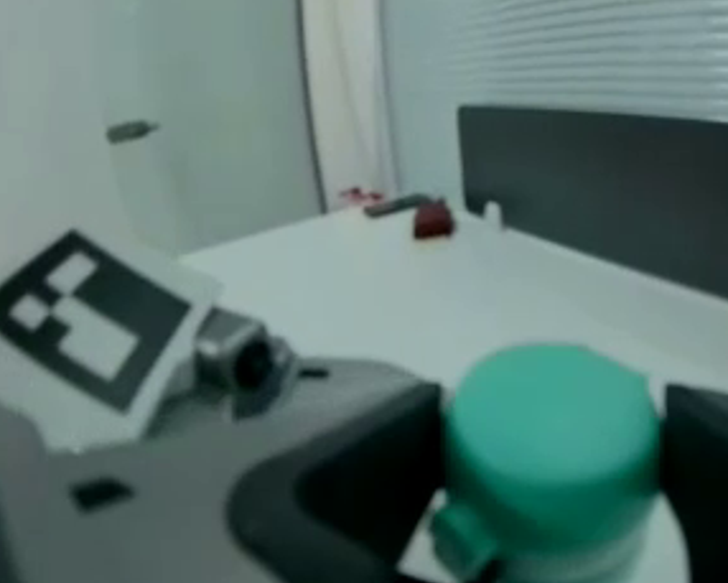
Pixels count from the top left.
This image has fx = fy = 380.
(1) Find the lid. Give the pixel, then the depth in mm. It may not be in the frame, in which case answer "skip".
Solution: (551, 441), 77 millimetres
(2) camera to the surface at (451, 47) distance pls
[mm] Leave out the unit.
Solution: 721
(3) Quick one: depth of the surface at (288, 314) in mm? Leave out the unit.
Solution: 630
